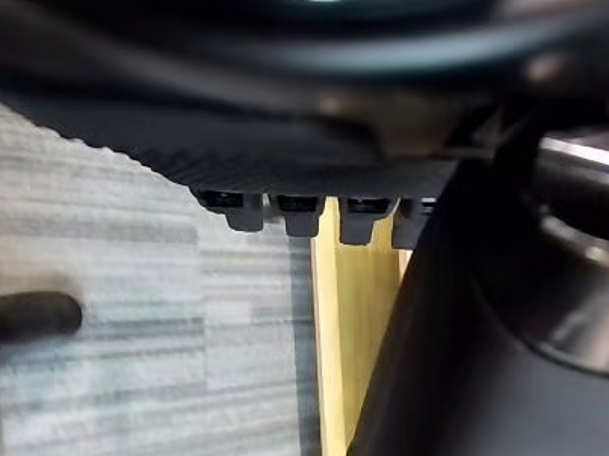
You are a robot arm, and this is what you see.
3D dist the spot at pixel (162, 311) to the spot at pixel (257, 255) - 15.4 cm
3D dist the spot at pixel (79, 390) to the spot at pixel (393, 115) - 58.7 cm
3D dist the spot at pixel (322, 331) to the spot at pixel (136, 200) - 29.1 cm
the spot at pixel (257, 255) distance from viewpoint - 66.5 cm
